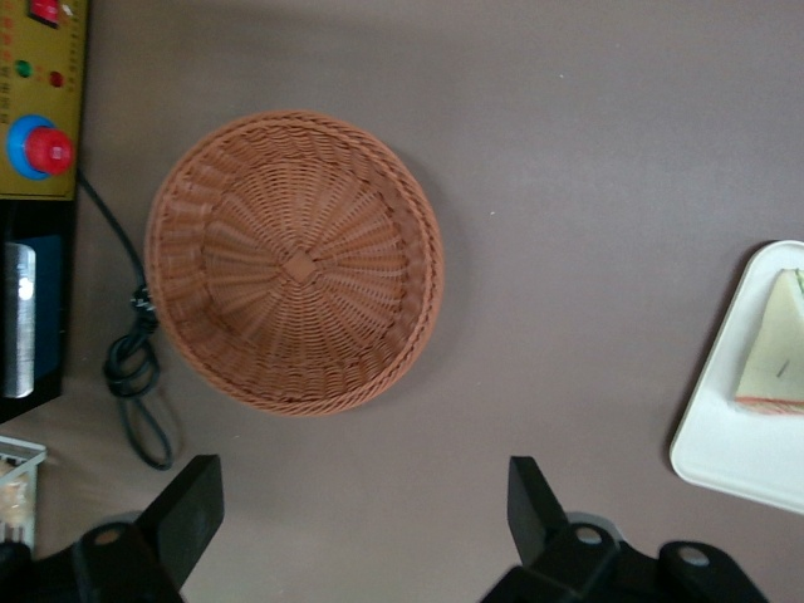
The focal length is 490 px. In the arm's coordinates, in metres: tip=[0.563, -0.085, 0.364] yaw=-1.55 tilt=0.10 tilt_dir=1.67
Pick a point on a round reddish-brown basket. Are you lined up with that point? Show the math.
Round reddish-brown basket: pixel (294, 256)
Going straight down, the gripper lands at: (421, 308)
Error right in the image ~ -0.133 m
Error up in the image ~ 0.047 m
Image right, in the arm's axes = (cos(yaw), sin(yaw)) = (cos(-1.55), sin(-1.55)) = (0.021, -1.000)
Image up, in the arm's axes = (-sin(yaw), cos(yaw)) = (1.000, 0.021)
Move = error right * image right + error up * image up = -0.133 * (0.021, -1.000) + 0.047 * (1.000, 0.021) = (0.044, 0.134) m
New position = tip + move = (0.563, -0.085) + (0.044, 0.134) = (0.607, 0.049) m
Distance to move = sqrt(0.044**2 + 0.134**2) = 0.141 m
Lined up (within 0.02 m)? 0.141 >= 0.02, so no
